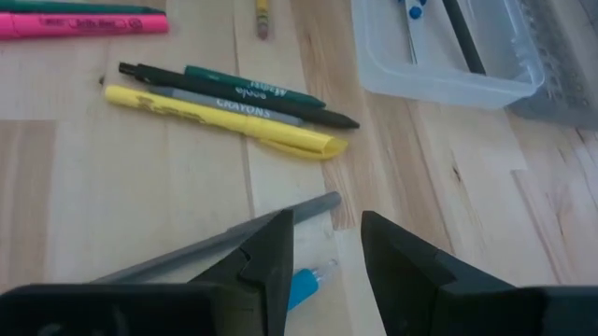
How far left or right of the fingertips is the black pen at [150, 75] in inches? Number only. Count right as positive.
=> -3.7
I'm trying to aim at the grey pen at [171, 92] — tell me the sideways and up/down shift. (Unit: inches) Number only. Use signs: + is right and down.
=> (-3.3, -1.4)
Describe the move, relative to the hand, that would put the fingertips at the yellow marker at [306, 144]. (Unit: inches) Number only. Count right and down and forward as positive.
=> (-0.3, -0.3, 3.1)
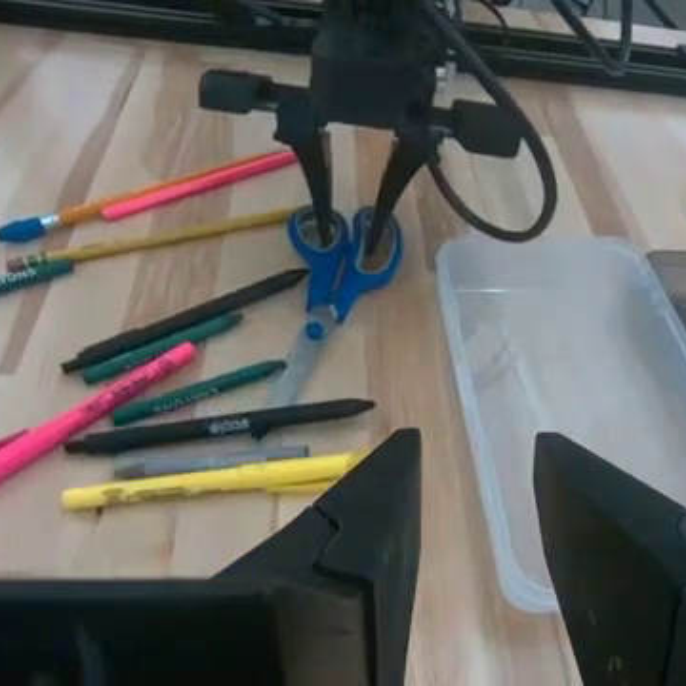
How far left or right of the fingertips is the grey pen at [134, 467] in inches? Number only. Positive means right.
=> -5.7
